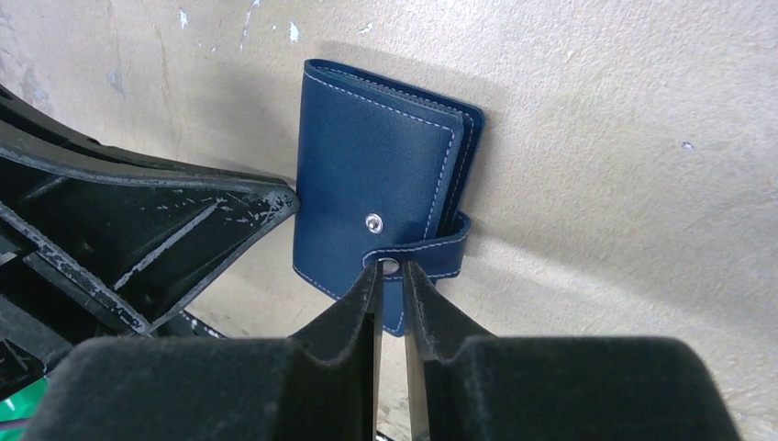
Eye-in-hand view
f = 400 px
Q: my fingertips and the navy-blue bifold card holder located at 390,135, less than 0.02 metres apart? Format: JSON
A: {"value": false}
